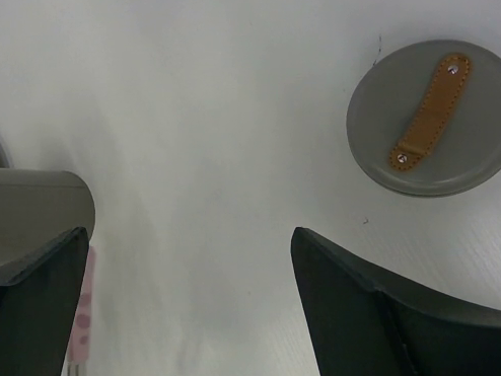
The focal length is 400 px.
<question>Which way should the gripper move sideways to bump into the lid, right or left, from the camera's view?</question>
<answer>Right</answer>
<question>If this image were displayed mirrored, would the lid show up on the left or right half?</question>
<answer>Left</answer>
